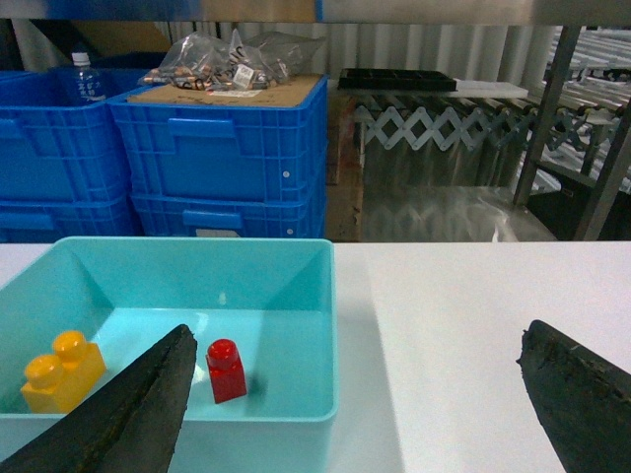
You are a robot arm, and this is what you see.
My fingers reach the red block @ x=222, y=357 once I move 0.10 meters to the left, 0.20 meters down and 0.18 meters forward.
Measured left/right from the fingertips, the crate @ x=261, y=295 sits 0.09 meters to the left.
Only counting the approach direction, the crate @ x=261, y=295 is forward of the fingertip plane by 0.31 meters.
